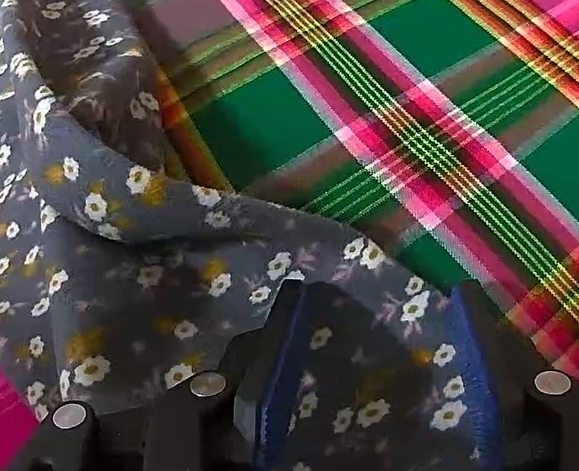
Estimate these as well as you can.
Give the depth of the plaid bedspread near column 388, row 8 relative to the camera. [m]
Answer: 0.18 meters
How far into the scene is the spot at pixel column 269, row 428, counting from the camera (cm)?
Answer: 8 centimeters
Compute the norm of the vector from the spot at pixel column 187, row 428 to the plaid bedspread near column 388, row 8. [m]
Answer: 0.17 meters
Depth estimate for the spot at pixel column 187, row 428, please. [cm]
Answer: 7 centimeters
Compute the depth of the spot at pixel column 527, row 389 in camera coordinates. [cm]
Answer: 7 centimeters
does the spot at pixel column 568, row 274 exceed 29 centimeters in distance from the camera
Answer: no
